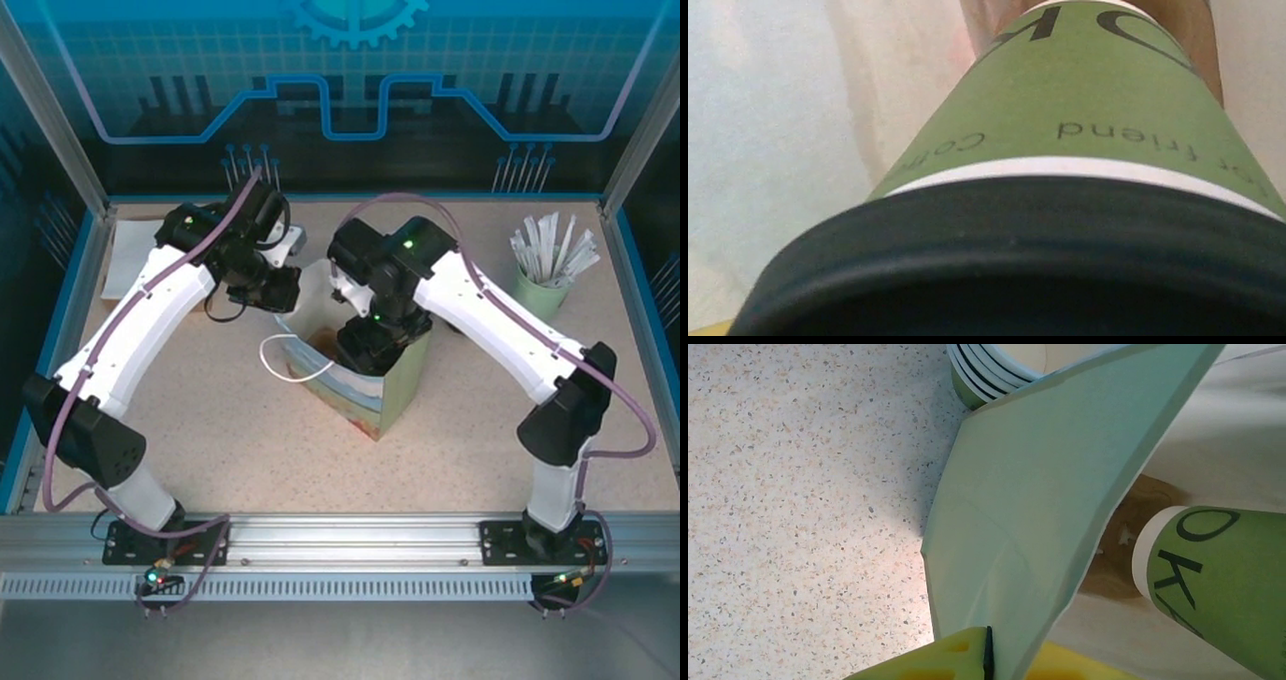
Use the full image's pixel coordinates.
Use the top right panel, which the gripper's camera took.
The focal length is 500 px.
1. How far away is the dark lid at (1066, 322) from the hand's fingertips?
about 1.9 inches
